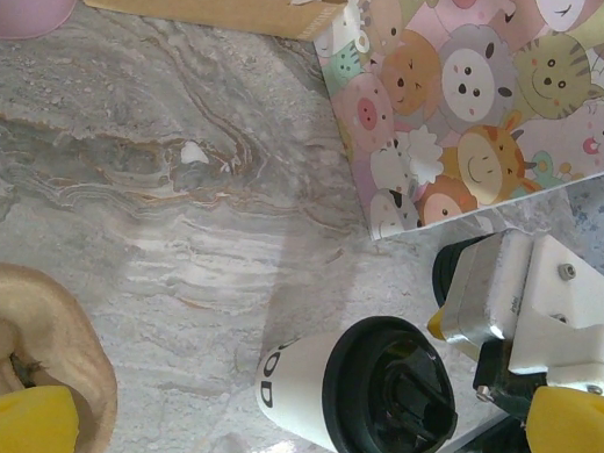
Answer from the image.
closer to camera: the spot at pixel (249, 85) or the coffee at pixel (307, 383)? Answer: The coffee at pixel (307, 383).
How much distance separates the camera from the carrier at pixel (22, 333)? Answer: 8.5 inches.
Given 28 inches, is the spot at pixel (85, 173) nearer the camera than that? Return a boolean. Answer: True
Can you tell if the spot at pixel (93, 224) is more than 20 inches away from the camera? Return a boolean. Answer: False
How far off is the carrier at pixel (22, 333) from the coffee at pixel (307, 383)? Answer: 6.0 inches.
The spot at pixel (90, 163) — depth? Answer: 11.8 inches.
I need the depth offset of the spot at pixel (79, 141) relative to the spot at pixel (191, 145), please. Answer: -1.8 inches.
